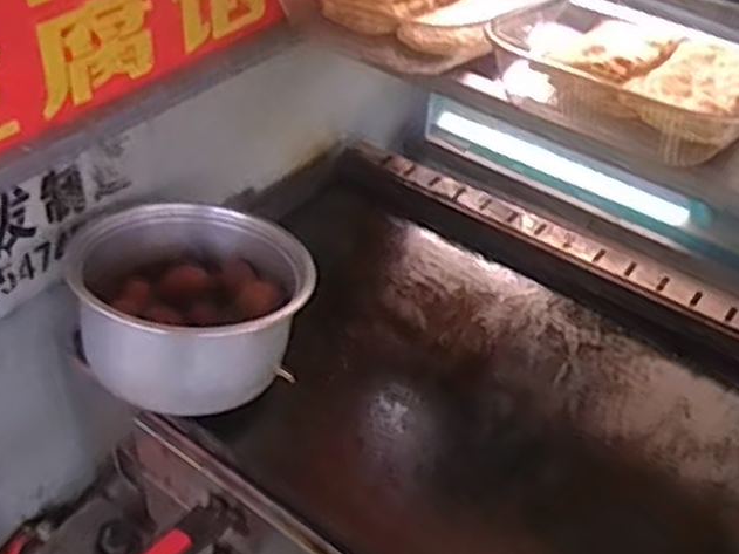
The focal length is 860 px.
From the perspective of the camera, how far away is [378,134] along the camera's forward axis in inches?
53.75

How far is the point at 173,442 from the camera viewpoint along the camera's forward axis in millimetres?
845

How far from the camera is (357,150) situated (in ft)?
4.053

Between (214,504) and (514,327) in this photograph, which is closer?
(214,504)

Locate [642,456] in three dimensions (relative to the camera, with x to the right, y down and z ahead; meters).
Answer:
(0.272, 0.180, 0.890)

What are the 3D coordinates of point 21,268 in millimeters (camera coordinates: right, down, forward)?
(-363, -9, 867)

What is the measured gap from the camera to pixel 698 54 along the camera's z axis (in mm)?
967

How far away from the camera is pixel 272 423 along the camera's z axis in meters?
0.899

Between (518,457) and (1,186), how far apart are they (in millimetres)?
569

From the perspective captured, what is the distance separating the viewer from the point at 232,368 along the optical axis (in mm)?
839

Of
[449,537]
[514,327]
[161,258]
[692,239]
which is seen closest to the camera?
[449,537]

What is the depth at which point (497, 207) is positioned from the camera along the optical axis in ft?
3.784

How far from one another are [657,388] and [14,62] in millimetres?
740

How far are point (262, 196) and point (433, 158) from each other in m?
0.377

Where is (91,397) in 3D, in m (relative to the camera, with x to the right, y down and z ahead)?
(-0.356, 0.155, 1.073)

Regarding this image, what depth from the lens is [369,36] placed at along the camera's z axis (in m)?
1.004

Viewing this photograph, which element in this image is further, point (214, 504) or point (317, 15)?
point (317, 15)

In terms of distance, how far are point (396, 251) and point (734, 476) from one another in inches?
18.10

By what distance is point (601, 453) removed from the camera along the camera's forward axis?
0.883 m

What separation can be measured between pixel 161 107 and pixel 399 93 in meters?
0.500

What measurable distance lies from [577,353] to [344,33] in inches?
18.26

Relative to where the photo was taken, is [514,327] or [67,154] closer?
[67,154]

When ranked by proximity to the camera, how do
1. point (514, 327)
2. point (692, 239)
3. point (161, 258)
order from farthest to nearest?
point (692, 239)
point (514, 327)
point (161, 258)
